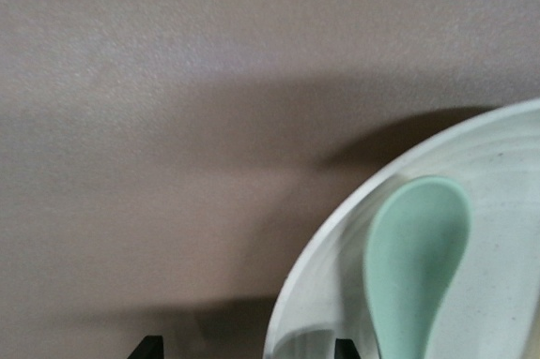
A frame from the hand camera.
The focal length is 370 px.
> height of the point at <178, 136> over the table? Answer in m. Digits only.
0.000
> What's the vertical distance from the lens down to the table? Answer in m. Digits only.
0.134
